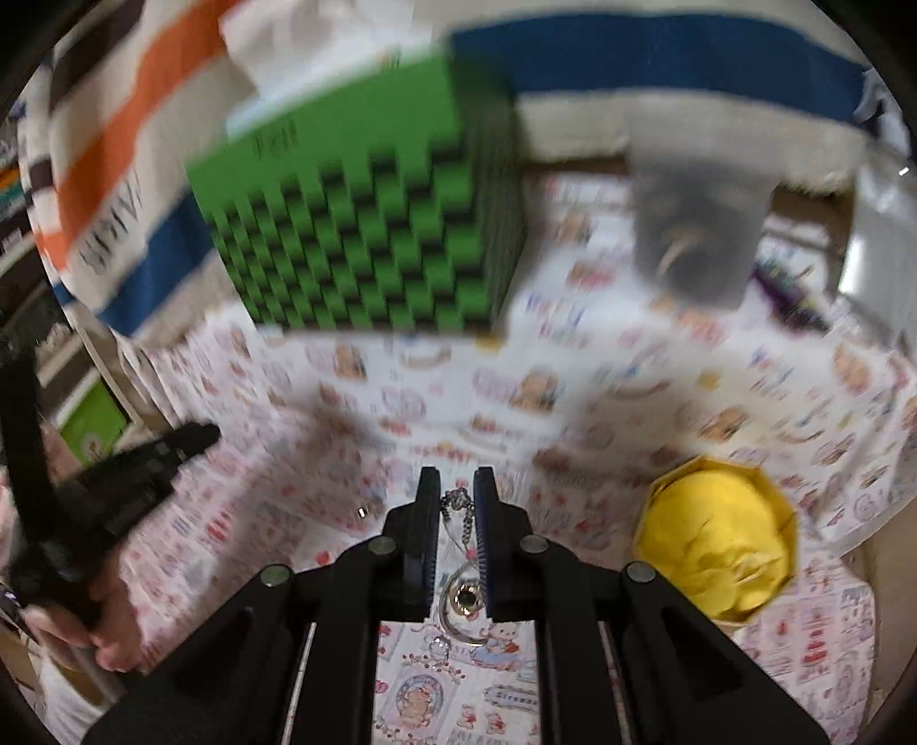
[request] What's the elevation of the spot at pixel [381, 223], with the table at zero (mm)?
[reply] roughly 199 mm
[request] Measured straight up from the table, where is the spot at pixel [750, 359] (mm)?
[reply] roughly 129 mm
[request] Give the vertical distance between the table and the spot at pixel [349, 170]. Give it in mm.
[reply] roughly 227 mm
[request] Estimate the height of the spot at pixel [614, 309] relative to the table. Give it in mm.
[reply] roughly 140 mm
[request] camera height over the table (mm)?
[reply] roughly 233 mm
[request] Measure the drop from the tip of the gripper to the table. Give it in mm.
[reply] roughly 121 mm
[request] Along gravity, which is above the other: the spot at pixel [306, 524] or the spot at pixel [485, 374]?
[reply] the spot at pixel [485, 374]
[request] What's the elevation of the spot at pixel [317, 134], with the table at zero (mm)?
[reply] roughly 248 mm
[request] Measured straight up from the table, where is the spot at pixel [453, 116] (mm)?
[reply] roughly 240 mm
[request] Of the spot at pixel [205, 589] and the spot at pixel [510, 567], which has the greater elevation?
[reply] the spot at pixel [510, 567]
